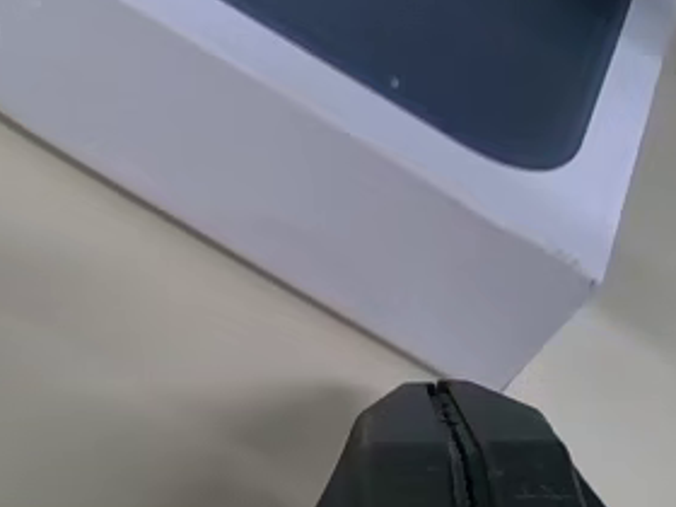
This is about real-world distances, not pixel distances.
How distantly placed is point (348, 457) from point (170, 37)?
0.05m

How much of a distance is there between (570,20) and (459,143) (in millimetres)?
35

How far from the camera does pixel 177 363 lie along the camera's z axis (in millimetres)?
104

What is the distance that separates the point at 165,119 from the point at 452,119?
32 millimetres

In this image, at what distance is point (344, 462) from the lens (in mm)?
81

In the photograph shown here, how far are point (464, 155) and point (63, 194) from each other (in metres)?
0.05

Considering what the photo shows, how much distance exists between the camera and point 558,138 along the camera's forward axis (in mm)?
111

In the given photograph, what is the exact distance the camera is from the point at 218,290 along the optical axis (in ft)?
0.37

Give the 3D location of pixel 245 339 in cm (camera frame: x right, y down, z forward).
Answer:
(-1.1, 1.0, 10.9)

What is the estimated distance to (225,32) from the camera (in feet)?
0.33

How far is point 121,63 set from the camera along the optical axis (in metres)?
0.10

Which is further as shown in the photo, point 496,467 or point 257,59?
point 257,59

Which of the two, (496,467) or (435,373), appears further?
(435,373)

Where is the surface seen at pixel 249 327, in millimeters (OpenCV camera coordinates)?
(-10, 9, 110)

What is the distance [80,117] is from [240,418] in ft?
0.13

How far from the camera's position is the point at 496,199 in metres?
0.10

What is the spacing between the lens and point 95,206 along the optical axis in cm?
11.1

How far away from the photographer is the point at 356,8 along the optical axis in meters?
0.11

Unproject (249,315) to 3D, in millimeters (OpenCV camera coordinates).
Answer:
(-10, 7, 112)

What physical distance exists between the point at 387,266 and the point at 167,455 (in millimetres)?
33

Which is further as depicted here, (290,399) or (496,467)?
(290,399)
